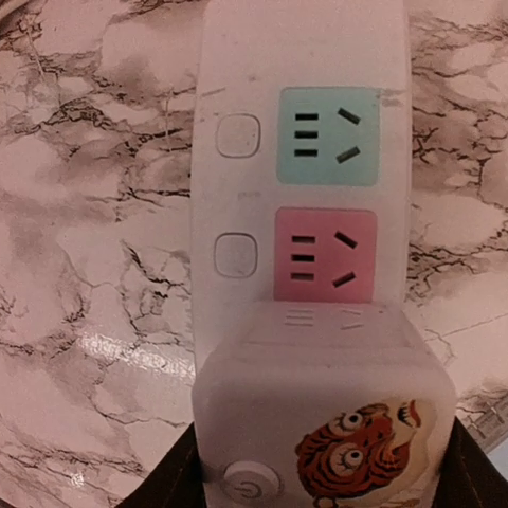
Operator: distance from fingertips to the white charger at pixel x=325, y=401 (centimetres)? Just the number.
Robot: 3.5
